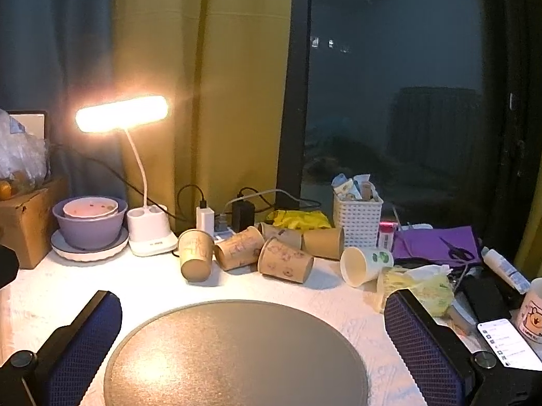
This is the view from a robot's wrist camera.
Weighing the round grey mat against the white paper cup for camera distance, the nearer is the round grey mat.
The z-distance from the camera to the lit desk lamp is 0.477 m.
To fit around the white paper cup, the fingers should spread 0.060 m.
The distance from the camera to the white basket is 0.652 m.
